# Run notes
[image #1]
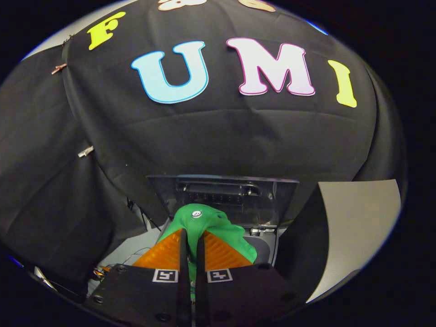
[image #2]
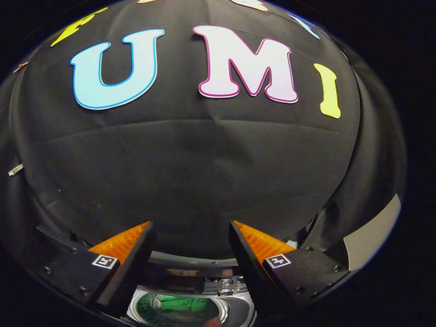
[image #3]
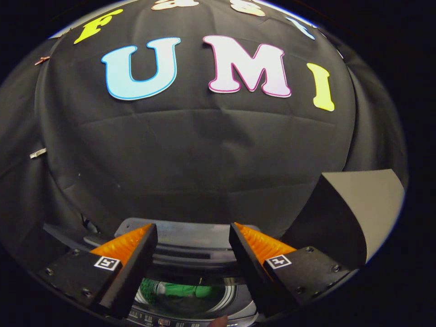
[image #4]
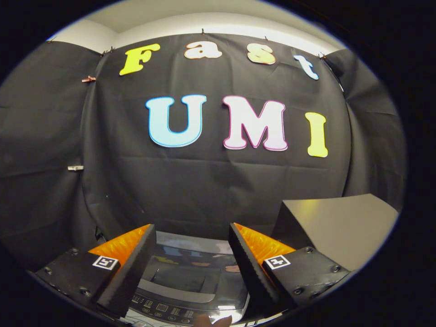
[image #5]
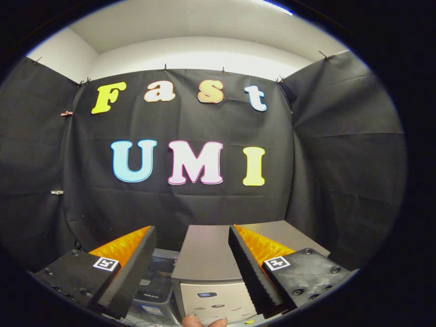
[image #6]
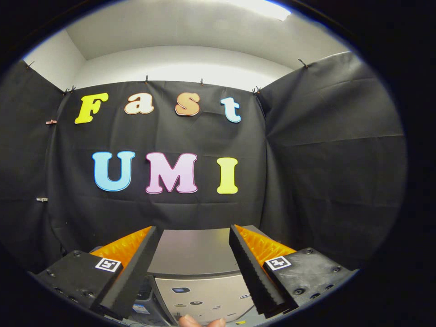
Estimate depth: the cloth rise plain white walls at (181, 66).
118.0cm

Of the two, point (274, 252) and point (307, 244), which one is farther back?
point (307, 244)

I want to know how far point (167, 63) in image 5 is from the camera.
101.4cm

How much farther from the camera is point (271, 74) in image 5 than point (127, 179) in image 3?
58.4cm

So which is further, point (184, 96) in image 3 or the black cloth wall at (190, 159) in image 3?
the black cloth wall at (190, 159) in image 3

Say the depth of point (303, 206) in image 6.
79.7cm

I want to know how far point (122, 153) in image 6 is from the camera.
88.4cm

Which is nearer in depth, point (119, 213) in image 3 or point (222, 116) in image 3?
point (222, 116) in image 3

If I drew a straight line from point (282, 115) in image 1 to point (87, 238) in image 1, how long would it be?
151.1cm

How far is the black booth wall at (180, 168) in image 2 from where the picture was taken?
46.8cm

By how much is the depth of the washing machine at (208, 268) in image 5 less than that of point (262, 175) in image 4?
52.0cm

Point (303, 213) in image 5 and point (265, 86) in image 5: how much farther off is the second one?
26.0cm

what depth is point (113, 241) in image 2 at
8.4cm

